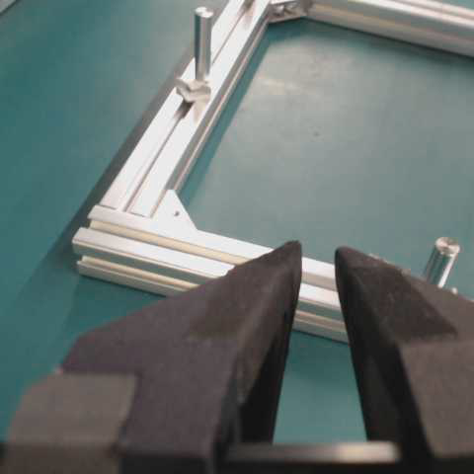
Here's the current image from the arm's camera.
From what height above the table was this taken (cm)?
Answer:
30.5 cm.
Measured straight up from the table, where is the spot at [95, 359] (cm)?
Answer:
24.4 cm.
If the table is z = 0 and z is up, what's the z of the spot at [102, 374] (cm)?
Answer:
24.6 cm.
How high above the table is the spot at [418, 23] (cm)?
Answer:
1.8 cm.
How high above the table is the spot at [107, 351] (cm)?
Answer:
24.4 cm.
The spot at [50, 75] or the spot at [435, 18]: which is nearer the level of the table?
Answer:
The spot at [50, 75].
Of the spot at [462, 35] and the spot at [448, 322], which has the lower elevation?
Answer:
The spot at [462, 35].
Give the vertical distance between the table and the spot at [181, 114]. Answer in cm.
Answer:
2.0 cm.
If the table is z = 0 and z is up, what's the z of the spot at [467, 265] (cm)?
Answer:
0.0 cm.
